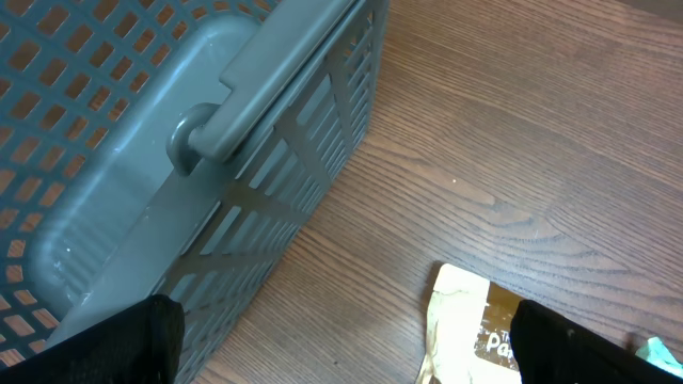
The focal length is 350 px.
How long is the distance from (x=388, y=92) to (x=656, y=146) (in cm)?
27.0

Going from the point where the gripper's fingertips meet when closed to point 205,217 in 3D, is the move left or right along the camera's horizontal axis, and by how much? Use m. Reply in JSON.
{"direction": "left", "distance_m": 0.045}

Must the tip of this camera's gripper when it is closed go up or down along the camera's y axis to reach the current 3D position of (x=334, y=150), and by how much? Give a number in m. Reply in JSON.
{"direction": "up", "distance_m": 0.066}

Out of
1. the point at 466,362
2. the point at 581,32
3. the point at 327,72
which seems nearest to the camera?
the point at 327,72

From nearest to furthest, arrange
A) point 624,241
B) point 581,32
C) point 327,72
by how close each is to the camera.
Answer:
1. point 327,72
2. point 624,241
3. point 581,32

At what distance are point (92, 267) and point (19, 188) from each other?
0.326 ft

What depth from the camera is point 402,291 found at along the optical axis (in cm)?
34.0

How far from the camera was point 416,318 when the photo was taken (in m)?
0.334

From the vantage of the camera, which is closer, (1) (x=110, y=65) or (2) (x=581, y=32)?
(1) (x=110, y=65)

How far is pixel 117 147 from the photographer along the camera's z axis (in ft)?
1.246

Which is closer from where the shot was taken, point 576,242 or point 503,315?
point 503,315

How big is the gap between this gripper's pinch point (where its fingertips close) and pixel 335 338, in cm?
26.8

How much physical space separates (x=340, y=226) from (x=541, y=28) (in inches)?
12.14

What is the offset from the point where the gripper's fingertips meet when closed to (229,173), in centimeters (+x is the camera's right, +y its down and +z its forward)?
(-3.8, -4.0, 2.3)

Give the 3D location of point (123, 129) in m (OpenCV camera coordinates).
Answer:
(-0.241, -0.069, 0.378)

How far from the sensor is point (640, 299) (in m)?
0.313

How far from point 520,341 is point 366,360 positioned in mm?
271

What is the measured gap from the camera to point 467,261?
338mm

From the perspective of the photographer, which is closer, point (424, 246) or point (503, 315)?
point (503, 315)

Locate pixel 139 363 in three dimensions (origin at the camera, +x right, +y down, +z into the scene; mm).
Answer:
(-48, 40, 81)

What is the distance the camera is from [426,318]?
33.3 cm

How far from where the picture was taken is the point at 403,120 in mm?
374

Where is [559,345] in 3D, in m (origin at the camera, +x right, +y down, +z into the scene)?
(0.047, 0.033, 0.075)

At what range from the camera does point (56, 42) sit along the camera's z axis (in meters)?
0.280

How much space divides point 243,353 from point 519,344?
320mm

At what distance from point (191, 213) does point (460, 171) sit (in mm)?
296

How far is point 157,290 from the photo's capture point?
0.114 meters
